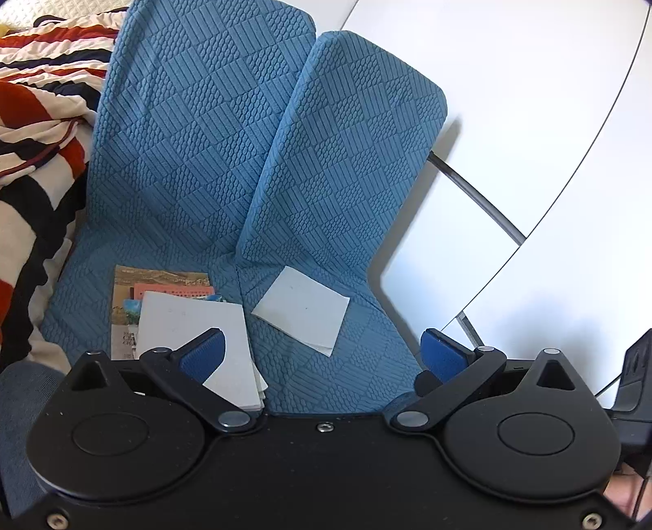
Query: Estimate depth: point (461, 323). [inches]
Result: Point (461, 323) sits about 25.9 inches away.
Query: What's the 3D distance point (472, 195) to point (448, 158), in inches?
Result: 5.1 inches
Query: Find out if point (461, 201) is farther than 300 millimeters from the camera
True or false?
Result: True.
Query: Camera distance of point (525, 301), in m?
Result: Depth: 0.528 meters.
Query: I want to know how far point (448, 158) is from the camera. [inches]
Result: Its depth is about 28.0 inches.
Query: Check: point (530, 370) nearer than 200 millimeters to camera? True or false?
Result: True.
